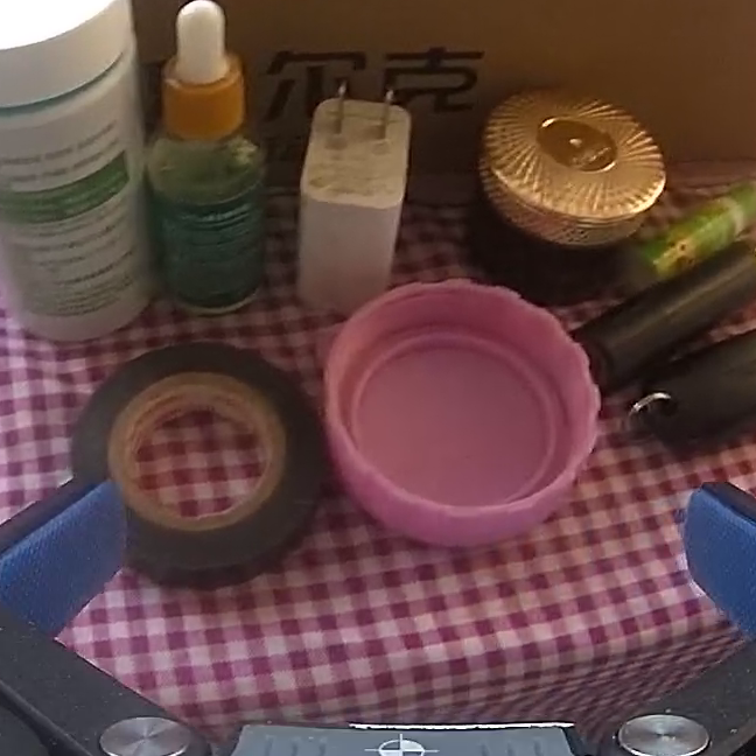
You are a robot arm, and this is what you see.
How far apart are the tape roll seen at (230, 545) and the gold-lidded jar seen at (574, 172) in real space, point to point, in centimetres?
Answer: The actual distance between the tape roll seen at (230, 545) and the gold-lidded jar seen at (574, 172) is close to 13.8 cm.
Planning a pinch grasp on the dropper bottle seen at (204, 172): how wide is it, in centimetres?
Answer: To fit around the dropper bottle seen at (204, 172), the fingers should spread 3.0 cm.
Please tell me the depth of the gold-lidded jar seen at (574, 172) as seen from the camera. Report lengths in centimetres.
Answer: The gold-lidded jar seen at (574, 172) is at a depth of 24.7 cm.
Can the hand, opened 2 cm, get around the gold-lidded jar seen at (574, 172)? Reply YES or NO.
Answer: NO
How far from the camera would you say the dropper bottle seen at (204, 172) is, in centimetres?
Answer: In this image, the depth of the dropper bottle seen at (204, 172) is roughly 21.5 cm.
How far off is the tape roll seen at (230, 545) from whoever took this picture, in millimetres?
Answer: From the viewpoint of this photo, the tape roll seen at (230, 545) is 196 mm away.
